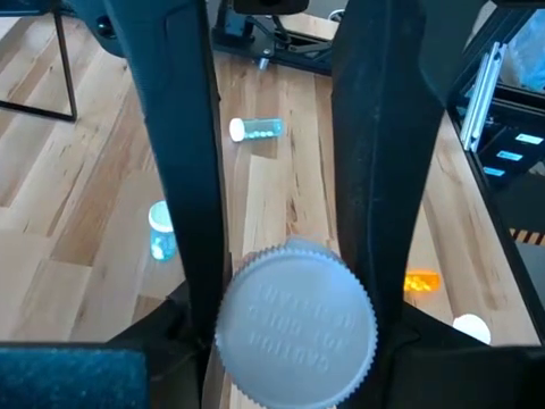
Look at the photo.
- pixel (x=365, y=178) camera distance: 7.5 cm.
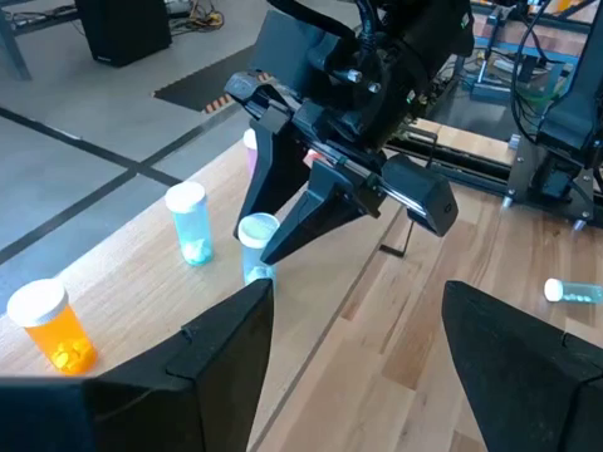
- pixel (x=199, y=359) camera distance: 6.5 cm.
